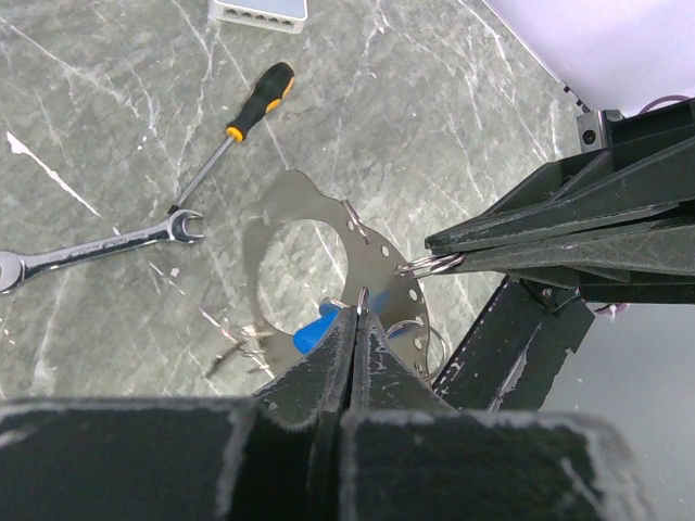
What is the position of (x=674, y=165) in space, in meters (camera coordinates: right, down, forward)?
(0.092, -0.027, 0.125)

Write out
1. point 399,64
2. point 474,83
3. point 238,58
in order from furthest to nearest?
point 474,83, point 399,64, point 238,58

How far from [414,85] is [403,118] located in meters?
0.06

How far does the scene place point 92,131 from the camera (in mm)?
432

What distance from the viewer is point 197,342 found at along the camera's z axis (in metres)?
0.41

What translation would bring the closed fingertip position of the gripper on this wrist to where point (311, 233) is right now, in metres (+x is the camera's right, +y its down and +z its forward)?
(-0.040, -0.045, 0.327)

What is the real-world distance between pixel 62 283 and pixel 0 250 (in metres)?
0.05

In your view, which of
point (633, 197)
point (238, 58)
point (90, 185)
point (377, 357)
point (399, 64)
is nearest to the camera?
point (377, 357)

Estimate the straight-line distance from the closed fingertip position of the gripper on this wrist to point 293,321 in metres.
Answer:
0.30

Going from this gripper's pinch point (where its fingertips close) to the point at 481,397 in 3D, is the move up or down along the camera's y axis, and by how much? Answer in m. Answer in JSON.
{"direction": "down", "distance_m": 0.127}

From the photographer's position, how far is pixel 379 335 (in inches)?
4.66

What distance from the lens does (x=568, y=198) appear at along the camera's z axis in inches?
5.46

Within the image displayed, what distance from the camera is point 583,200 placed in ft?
0.44

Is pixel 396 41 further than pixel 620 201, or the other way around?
pixel 396 41

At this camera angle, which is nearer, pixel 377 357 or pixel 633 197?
pixel 377 357

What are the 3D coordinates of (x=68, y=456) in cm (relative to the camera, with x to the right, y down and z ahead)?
(-1.9, 1.3, 3.3)

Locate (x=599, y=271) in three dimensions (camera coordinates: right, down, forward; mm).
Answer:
(89, 4, 158)

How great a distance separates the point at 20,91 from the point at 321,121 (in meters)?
0.27

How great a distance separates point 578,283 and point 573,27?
660 mm

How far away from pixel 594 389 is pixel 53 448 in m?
0.62

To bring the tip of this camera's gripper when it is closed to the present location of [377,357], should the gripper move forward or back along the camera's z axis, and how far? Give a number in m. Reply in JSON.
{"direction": "back", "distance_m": 0.048}

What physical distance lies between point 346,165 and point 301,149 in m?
0.05

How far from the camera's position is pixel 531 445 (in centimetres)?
3.1

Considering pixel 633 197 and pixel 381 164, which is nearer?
pixel 633 197

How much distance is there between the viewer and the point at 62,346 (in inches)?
14.84

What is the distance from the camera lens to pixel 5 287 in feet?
1.22

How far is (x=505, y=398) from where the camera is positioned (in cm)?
49.4
